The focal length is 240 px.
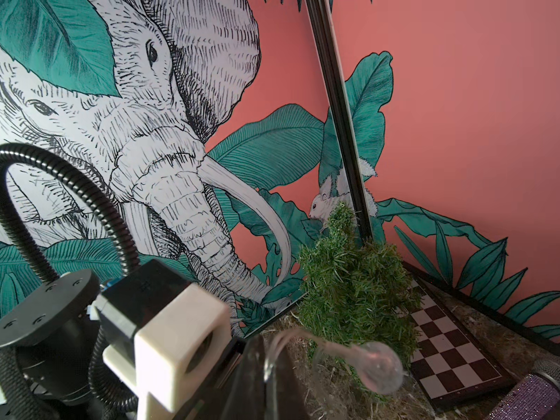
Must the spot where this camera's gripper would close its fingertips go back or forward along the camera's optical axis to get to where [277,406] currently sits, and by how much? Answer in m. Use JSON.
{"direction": "back", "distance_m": 0.033}

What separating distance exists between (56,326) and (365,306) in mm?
375

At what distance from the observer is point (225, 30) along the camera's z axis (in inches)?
20.30

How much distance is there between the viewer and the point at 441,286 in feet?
2.238

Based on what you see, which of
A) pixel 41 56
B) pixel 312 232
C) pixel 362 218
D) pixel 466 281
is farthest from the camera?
pixel 362 218

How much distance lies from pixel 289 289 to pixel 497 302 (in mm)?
527

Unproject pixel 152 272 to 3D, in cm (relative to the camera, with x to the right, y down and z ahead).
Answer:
(-5.5, 2.5, 9.6)

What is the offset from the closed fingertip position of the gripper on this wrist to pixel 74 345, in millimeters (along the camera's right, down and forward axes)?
(-119, 24, 38)

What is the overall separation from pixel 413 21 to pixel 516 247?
447 millimetres

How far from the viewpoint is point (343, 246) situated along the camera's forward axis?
0.398 meters

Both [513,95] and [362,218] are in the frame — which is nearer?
[513,95]

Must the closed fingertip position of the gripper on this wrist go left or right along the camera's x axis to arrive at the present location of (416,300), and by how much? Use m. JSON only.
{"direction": "right", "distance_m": 0.242}

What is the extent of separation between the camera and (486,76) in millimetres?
414

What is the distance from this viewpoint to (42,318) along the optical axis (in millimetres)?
129

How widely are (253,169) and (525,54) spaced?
1.664 ft

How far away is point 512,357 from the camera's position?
49.3cm

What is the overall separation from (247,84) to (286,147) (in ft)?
0.594

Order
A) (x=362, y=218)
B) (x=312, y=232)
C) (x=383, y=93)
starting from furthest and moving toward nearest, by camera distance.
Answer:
(x=362, y=218) → (x=312, y=232) → (x=383, y=93)

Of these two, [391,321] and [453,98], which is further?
[453,98]

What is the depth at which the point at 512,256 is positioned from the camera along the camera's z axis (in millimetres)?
504

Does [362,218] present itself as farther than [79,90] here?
Yes

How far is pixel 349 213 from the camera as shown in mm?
385

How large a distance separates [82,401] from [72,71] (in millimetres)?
522

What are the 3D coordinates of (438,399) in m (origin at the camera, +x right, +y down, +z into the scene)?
(0.291, 0.326, 0.449)

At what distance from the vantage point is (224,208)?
2.039 ft

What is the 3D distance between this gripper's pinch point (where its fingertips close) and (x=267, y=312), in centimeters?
75.4

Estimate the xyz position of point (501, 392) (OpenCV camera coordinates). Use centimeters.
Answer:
(39.1, 30.3, 44.2)
